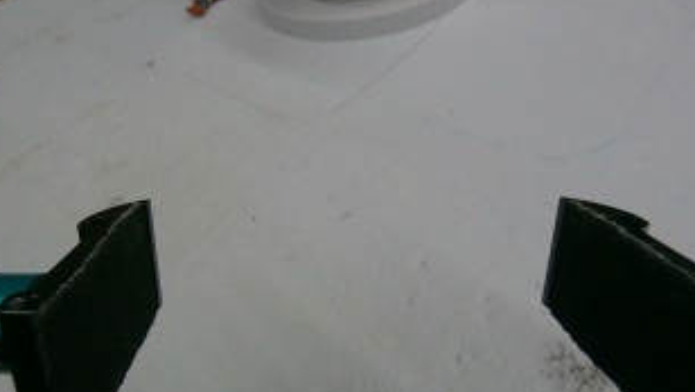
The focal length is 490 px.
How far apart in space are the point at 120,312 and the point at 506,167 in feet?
0.629

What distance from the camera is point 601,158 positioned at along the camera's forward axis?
23.1 cm

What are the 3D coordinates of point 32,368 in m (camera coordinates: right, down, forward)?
(-0.041, 0.023, 0.059)

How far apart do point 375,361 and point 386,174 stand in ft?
0.312

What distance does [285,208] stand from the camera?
231mm

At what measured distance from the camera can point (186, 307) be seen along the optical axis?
0.199 metres

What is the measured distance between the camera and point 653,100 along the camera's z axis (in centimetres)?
25.4

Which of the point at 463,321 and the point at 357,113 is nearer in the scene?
the point at 463,321

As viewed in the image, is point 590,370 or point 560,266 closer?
point 560,266

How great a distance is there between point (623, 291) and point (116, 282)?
0.276 feet

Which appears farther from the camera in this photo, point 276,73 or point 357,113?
point 276,73

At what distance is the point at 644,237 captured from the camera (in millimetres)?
83

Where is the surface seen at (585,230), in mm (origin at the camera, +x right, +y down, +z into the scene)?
(43, 6, 93)

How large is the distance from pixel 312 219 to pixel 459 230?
0.211 ft

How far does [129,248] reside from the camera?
86 mm

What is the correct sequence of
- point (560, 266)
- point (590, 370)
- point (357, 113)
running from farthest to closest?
point (357, 113) > point (590, 370) > point (560, 266)

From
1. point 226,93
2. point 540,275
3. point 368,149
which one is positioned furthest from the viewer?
point 226,93

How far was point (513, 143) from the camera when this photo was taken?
0.244 meters

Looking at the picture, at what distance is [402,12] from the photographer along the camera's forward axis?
12.76 inches

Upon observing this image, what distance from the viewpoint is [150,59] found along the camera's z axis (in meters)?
0.354

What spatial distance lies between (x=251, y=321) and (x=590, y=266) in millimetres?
134

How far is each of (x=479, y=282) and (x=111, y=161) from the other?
0.697 ft

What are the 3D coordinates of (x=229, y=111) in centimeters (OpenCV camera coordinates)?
(-7.2, -5.1, 29.4)
